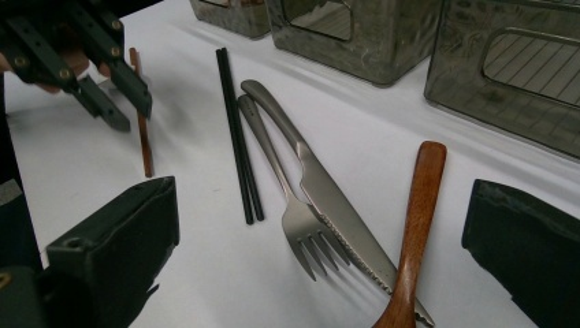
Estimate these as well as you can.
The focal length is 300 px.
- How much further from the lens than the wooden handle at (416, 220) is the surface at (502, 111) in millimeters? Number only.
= 27
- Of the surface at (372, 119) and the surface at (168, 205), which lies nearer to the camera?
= surface at (168, 205)
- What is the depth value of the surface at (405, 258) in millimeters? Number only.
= 140
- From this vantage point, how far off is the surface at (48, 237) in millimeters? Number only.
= 203
